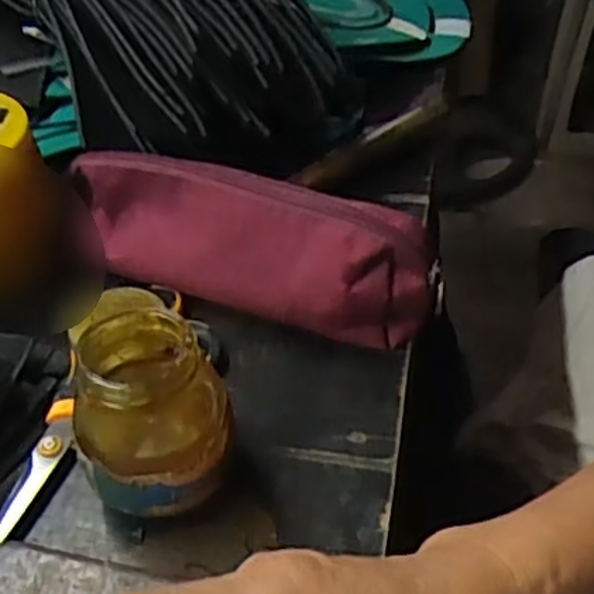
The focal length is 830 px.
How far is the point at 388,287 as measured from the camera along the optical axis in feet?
1.441

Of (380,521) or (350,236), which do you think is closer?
(380,521)

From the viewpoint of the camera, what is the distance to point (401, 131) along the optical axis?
1.915 ft

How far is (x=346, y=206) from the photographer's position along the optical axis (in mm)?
441

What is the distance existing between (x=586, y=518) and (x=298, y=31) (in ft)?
1.214

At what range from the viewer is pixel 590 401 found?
670 mm

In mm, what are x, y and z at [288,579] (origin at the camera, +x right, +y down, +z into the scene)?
(-2, 80, 232)

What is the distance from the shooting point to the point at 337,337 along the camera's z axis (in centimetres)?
45.7

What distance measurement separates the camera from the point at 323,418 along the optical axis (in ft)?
1.403

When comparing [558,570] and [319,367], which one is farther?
[319,367]

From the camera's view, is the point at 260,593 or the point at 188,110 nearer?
the point at 260,593

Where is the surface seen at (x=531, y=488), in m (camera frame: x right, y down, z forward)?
(0.187, 0.153, 0.652)

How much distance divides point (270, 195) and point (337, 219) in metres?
0.042

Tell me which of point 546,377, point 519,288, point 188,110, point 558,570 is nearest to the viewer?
point 558,570

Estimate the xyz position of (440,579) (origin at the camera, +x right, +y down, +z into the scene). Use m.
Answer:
(0.044, 0.087, 0.250)

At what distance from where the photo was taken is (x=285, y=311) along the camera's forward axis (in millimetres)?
454

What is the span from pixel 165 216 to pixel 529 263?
3.798ft

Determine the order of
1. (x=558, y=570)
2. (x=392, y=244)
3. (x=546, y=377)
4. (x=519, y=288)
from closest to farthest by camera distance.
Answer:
(x=558, y=570) < (x=392, y=244) < (x=546, y=377) < (x=519, y=288)

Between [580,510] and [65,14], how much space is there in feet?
1.507

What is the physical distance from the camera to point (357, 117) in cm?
61.2

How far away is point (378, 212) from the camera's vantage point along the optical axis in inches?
17.30

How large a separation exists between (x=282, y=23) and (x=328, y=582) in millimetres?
400

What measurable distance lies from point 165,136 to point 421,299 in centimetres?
19.4
